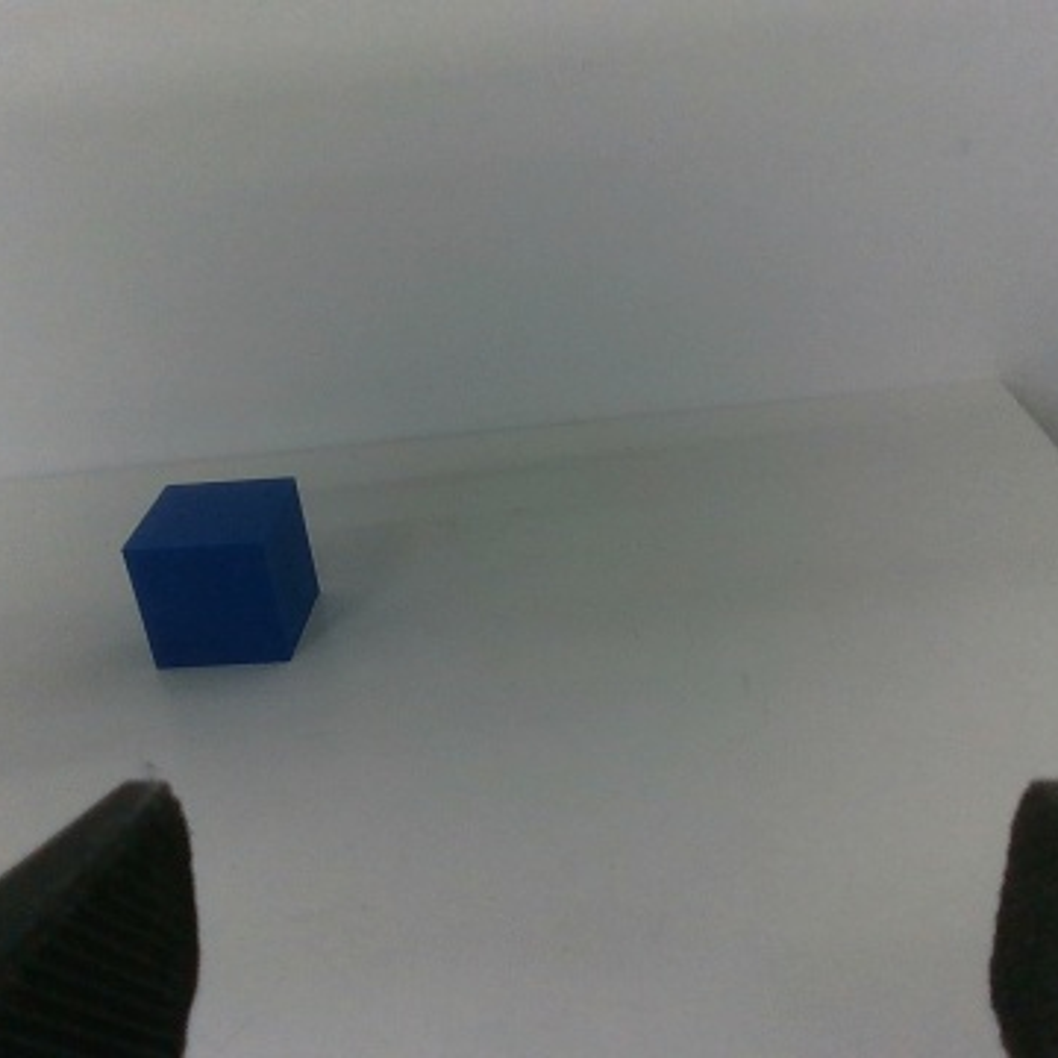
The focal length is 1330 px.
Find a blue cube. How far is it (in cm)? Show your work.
Pixel: (216, 553)
Edge pixels: (131, 579), (313, 567)
Span in the image = √((313 − 131)² + (579 − 567)²) = 182 px
Actual span ≈ 6.8 cm
Distance from the camera = focal length × actual span / span in the image = 1330 × 6.8 / 182 = 49.7 cm
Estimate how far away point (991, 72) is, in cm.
58.9
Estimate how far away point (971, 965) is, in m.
0.33
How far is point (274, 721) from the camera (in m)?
0.46
